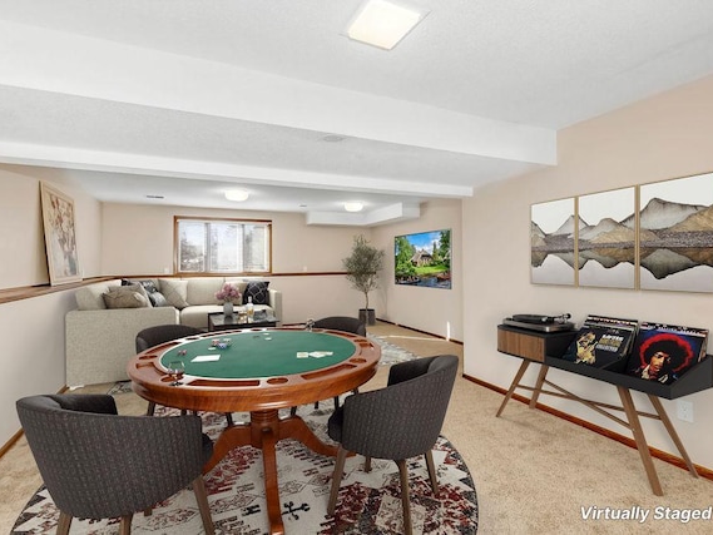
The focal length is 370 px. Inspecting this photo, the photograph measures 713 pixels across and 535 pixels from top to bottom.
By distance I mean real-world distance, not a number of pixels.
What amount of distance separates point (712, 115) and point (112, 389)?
5404mm

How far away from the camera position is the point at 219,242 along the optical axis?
7.30 m

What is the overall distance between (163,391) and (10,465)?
1.71m

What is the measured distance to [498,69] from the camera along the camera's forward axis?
2.15m

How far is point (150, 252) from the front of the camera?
6627 mm

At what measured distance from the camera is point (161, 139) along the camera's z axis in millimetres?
2476

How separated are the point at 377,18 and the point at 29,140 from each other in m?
2.42

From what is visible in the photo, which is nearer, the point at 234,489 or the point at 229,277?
the point at 234,489

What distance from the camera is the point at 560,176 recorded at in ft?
10.6

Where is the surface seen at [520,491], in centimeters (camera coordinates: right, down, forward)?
(95, 130, 218)

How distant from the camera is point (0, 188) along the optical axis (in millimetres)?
2973

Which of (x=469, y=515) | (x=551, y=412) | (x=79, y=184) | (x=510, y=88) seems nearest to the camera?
(x=469, y=515)

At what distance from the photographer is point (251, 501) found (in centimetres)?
207

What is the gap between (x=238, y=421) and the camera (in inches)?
123

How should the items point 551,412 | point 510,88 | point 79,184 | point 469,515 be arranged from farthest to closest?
1. point 79,184
2. point 551,412
3. point 510,88
4. point 469,515

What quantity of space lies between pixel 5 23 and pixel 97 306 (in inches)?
118

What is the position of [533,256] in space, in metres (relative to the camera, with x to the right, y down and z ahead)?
(1.61, -0.10, 3.44)

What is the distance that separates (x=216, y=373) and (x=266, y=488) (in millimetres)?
641

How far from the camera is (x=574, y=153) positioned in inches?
122

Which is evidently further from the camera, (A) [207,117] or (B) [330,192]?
(B) [330,192]

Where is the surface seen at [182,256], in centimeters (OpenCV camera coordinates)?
(-330, -21, 696)

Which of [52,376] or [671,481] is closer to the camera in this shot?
[671,481]

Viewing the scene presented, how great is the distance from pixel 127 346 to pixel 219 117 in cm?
298
